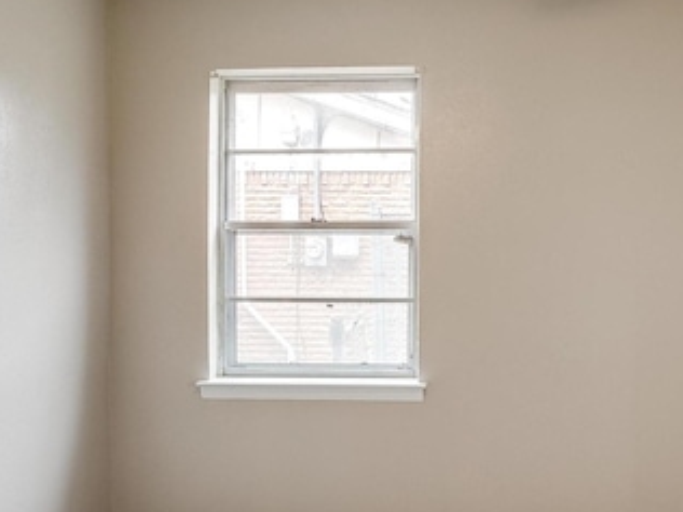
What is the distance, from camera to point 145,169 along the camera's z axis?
3216mm

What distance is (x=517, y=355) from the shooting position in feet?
9.53

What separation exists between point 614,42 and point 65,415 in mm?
2629

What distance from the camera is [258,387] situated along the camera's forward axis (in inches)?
122

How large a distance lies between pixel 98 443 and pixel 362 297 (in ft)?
4.08

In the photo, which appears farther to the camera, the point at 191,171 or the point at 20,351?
the point at 191,171

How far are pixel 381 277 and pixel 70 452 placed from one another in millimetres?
1392

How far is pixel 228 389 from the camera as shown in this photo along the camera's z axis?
311cm

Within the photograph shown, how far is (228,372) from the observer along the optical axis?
10.7ft

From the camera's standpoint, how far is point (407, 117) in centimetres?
311

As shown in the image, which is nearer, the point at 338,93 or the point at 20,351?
the point at 20,351

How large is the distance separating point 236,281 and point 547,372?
4.60ft

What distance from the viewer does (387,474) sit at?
3.01 m

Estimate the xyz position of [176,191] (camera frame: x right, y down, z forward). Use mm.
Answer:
(-670, -267, 3189)

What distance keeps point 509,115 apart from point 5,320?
1987 mm

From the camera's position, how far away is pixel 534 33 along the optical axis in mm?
2903

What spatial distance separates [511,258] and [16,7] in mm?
1975

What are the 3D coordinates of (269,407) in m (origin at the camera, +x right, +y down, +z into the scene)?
(-0.29, 0.64, 3.11)

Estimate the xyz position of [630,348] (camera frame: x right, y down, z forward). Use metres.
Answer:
(1.19, 0.38, 2.81)

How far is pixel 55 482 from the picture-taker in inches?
114
